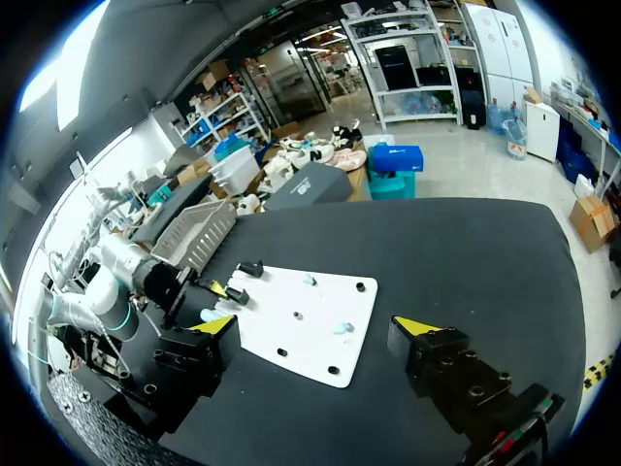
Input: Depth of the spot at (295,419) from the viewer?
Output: approximately 19.2 centimeters
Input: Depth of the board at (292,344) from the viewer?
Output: approximately 26.5 centimeters
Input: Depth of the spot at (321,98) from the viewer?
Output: approximately 438.8 centimeters
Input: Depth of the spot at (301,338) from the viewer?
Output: approximately 26.6 centimeters
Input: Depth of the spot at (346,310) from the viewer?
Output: approximately 27.0 centimeters
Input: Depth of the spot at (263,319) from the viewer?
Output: approximately 31.1 centimeters
